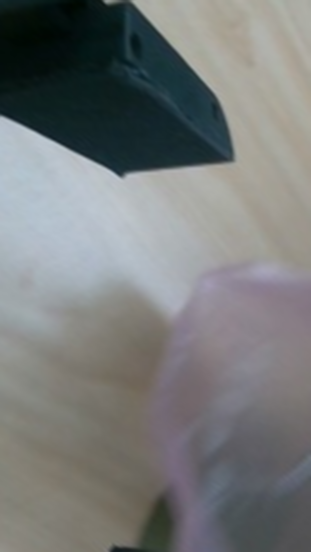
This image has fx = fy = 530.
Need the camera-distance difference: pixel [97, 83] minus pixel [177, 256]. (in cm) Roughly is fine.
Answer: -17 centimetres
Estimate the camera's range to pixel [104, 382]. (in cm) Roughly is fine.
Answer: 21 centimetres
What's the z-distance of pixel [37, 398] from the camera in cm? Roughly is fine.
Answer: 20 centimetres
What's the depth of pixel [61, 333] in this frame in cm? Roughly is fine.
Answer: 20 centimetres
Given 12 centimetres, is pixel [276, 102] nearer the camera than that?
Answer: nope
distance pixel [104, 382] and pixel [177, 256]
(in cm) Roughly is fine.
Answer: 7 centimetres
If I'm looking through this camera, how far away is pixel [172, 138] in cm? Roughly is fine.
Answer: 9 centimetres
